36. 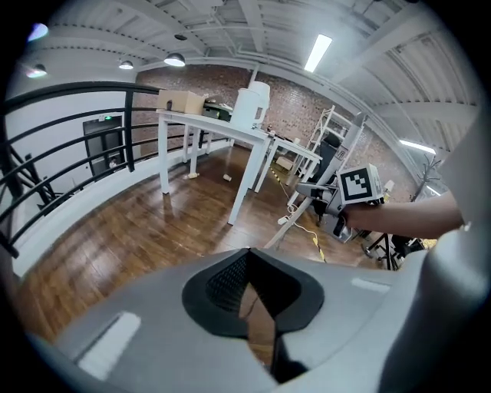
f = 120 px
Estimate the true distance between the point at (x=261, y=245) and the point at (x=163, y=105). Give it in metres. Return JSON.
{"answer_m": 1.26}
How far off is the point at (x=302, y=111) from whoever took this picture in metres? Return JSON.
{"answer_m": 2.62}
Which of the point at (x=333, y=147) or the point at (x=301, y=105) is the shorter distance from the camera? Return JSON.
{"answer": "point at (x=333, y=147)"}
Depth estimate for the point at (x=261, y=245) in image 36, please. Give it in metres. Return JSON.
{"answer_m": 0.91}
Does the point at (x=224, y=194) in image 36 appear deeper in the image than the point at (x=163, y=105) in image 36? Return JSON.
{"answer": true}
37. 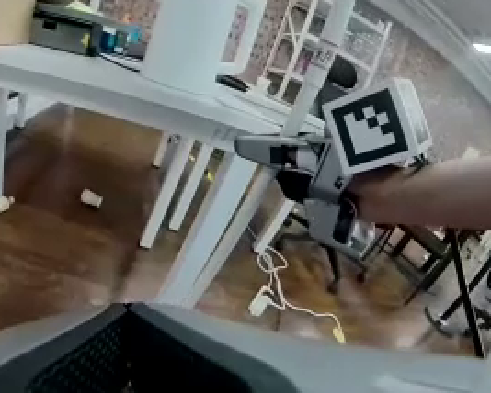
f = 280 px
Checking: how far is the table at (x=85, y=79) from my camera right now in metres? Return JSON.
{"answer_m": 0.35}
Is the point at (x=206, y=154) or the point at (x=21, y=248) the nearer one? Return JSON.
{"answer": "point at (x=21, y=248)"}
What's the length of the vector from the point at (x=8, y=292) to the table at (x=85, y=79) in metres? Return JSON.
{"answer_m": 0.76}
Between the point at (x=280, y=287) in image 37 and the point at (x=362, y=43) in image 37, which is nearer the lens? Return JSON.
{"answer": "point at (x=280, y=287) in image 37"}
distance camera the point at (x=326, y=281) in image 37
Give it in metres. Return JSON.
{"answer_m": 1.71}
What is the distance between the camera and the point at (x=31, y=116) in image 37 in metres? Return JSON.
{"answer_m": 1.73}
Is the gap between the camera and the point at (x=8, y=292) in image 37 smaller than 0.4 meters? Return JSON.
{"answer": false}
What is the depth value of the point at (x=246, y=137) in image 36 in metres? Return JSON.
{"answer_m": 0.63}
